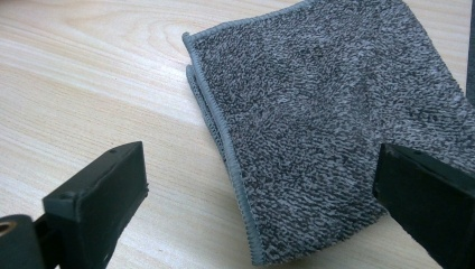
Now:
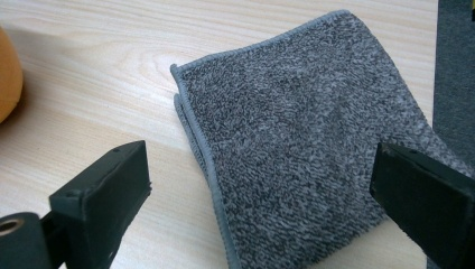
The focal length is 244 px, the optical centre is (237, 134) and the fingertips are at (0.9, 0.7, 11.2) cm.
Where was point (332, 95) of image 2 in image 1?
[358, 65]
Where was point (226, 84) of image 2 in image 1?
[243, 54]
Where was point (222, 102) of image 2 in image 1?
[238, 73]
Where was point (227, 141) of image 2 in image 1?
[244, 114]
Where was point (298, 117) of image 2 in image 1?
[320, 89]
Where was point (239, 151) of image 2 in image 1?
[257, 123]
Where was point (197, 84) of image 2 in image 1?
[211, 54]
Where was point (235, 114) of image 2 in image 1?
[253, 86]
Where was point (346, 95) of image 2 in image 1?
[373, 66]
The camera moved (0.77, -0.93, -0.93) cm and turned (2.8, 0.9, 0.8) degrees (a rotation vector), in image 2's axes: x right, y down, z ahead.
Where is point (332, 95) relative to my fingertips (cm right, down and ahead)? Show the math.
Same point in image 1: (358, 65)
Lens distortion: small
With the camera's turn undone = (358, 65) rotated by (-2.8, -0.9, -0.8) degrees = (351, 77)
Shift in x = 351 - 332 = 19 px
Pixels from centre = 351 - 237 = 114 px
Depth = (focal length * move right - pixels from centre * move ahead) / shift = (244 * 0.77 - 114 * (-0.93)) / 19 = (187.88 - (-106.02)) / 19 = 293.9 / 19 = 15.5 cm
Right of the camera = (x - centre x) * depth / focal length = (332 - 237) * 15.5 / 244 = 6.0 cm
Down from the camera = (y - centre y) * depth / focal length = (95 - 134) * 15.5 / 244 = -2.5 cm
From the fingertips = (right, down, depth) - fingertips = (6.0, -2.5, 15.5) - (0.9, 0.7, 11.2) = (5.1, -3.2, 4.3) cm
Between the fingers? no
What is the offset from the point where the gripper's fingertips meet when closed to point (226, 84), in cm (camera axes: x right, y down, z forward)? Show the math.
Same point in image 1: (243, 54)
Lens distortion: small
With the camera's turn undone = (243, 54) rotated by (-2.8, -0.9, -0.8) degrees = (238, 67)
Shift in y = 67 - 84 = -17 px
Pixels from centre = 67 - 134 = -67 px
Depth = (focal length * move down - pixels from centre * move ahead) / shift = (244 * (-0.93) - (-67) * (-0.93)) / (-17) = (-226.92 - 62.31) / (-17) = -289.23 / (-17) = 17.0 cm
Right of the camera = (x - centre x) * depth / focal length = (226 - 237) * 17.0 / 244 = -0.8 cm
Down from the camera = (y - centre y) * depth / focal length = (84 - 134) * 17.0 / 244 = -3.5 cm
From the fingertips = (right, down, depth) - fingertips = (-0.8, -3.5, 17.0) - (0.9, 0.7, 11.2) = (-1.7, -4.2, 5.8) cm
Between the fingers? no
